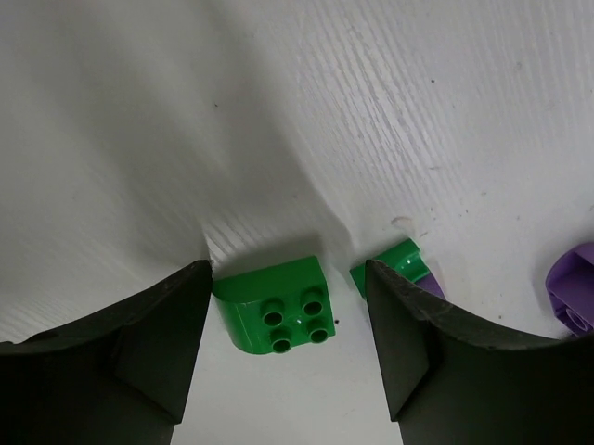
- Quick one: fingertip distance to the small green plastic studded brick at [277, 315] in centimetres?
- 2.0 cm in a straight line.
